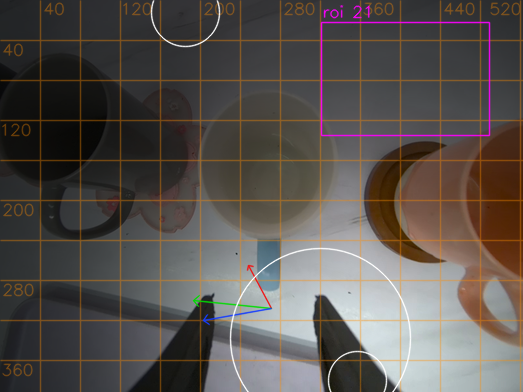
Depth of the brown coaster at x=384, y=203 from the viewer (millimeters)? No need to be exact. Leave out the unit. 214
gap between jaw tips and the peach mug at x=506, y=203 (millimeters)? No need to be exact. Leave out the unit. 220
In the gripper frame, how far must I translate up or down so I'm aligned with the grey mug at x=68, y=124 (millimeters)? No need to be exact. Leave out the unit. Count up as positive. 53
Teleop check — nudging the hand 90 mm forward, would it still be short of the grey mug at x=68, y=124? Yes.
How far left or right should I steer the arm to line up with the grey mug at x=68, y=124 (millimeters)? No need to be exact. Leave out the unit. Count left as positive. 153
